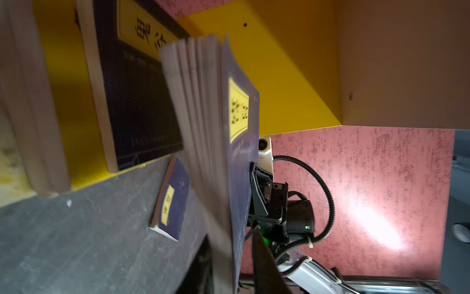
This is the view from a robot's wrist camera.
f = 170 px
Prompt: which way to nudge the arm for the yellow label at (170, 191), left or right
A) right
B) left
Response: B) left

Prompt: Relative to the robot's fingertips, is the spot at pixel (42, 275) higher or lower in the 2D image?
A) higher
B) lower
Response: B) lower

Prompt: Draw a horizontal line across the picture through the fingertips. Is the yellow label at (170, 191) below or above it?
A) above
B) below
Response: A) above

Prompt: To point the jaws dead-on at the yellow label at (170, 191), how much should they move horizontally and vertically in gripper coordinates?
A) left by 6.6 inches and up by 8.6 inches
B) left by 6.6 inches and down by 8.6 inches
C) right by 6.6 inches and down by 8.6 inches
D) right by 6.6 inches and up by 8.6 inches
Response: B) left by 6.6 inches and down by 8.6 inches

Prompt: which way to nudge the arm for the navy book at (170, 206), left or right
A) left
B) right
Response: A) left

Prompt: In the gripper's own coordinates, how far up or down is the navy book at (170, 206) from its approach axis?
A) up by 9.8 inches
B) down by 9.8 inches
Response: B) down by 9.8 inches

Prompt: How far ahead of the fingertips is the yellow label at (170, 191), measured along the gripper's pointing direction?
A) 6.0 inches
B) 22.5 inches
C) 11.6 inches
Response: C) 11.6 inches

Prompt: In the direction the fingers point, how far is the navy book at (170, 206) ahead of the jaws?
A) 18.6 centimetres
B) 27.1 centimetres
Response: B) 27.1 centimetres

